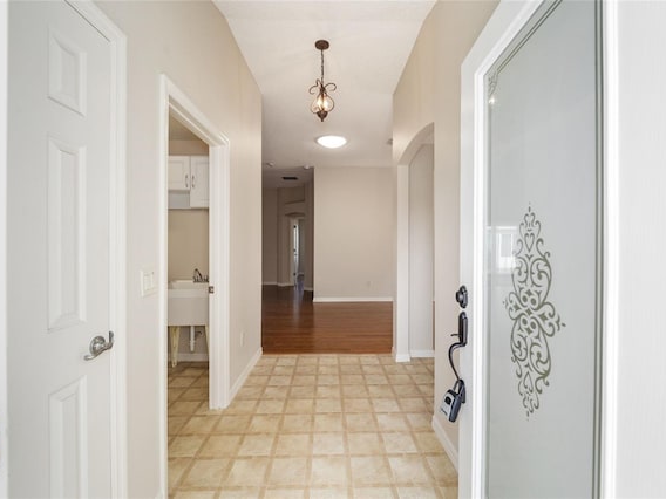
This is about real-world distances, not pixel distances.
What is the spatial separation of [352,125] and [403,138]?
1766 mm

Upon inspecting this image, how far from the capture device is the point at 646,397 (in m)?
0.53

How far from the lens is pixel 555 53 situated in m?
0.79

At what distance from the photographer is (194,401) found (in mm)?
2751

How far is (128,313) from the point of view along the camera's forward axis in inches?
53.1

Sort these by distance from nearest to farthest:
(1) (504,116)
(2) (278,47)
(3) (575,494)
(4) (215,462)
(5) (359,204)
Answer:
(3) (575,494) < (1) (504,116) < (4) (215,462) < (2) (278,47) < (5) (359,204)

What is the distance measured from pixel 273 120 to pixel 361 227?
3.40 meters

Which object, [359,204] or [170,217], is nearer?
[170,217]

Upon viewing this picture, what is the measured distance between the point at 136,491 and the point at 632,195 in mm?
1967

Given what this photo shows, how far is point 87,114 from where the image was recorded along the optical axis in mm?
1121

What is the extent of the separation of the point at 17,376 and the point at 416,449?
2.03 metres

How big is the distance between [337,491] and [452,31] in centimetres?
266

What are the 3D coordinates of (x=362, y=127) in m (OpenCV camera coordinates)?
(0.45, -1.81, 4.78)

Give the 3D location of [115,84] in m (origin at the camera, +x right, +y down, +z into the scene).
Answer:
(-0.82, -0.63, 1.26)

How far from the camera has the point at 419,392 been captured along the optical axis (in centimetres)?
286

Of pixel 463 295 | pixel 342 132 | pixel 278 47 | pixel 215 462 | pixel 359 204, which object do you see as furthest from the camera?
pixel 359 204

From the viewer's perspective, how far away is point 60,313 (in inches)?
40.4

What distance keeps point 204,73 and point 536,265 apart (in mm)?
2221

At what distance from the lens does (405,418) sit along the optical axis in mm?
2424

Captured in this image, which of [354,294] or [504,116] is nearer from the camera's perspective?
[504,116]

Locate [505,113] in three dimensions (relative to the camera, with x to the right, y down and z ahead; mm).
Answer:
(552, -435, 1020)

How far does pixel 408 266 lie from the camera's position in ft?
12.0
